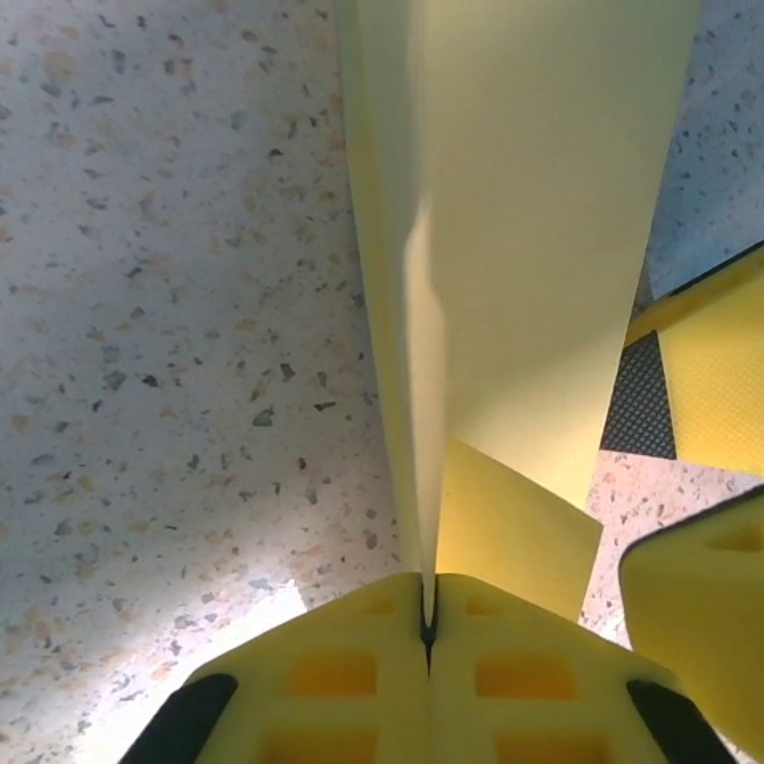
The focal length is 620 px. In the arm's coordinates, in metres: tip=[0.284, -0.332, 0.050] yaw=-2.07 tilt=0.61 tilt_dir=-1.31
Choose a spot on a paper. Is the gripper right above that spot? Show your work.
Paper: at (508, 126)
Where the gripper would land: (347, 535)
Error right in the image ≈ 0.031 m
Error up in the image ≈ 0.084 m
Image right, in the arm's axes = (cos(yaw), sin(yaw)) = (cos(-2.07), sin(-2.07)) = (-0.479, -0.878)
Image up, in the arm's axes = (-sin(yaw), cos(yaw)) = (0.878, -0.479)
Move = error right × image right + error up × image up = 0.031 × (-0.479, -0.878) + 0.084 × (0.878, -0.479) = (0.059, -0.067) m
Goal = tip + move = (0.284, -0.332) + (0.059, -0.067) = (0.343, -0.399) m
Length of the move = √(0.059² + (-0.067)²) = 0.089 m
Lined up (within 0.02 m)? 0.089 ≥ 0.02, so no
